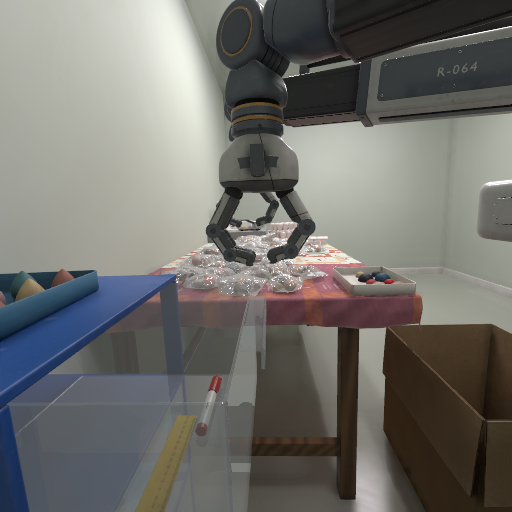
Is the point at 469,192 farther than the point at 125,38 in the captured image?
Yes

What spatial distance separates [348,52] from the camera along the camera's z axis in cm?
25.9

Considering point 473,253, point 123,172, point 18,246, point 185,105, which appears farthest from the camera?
point 473,253

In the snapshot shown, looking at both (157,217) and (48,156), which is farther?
(157,217)

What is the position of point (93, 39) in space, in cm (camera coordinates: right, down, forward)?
(-56.3, -75.0, 97.2)

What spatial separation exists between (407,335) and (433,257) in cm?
351.9

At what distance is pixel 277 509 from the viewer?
0.952 meters

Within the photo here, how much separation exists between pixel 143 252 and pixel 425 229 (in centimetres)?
405.5

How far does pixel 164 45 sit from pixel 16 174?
4.788ft

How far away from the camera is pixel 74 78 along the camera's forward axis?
86.9cm

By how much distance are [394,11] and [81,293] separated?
476 millimetres

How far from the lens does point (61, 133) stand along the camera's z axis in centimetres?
80.7

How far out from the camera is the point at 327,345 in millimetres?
2082

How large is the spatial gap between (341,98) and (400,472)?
1.307 meters

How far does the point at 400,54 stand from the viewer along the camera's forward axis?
16.00 inches

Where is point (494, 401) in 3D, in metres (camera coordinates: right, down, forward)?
(0.991, 0.604, 1.165)

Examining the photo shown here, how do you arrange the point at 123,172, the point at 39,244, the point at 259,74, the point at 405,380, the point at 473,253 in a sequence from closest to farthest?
1. the point at 259,74
2. the point at 39,244
3. the point at 405,380
4. the point at 123,172
5. the point at 473,253

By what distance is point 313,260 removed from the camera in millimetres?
1456

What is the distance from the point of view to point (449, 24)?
22.1cm

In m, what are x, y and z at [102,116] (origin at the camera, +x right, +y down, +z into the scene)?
(-0.553, -0.503, 1.011)

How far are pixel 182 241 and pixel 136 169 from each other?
2.290ft

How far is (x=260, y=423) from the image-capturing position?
134.1 cm
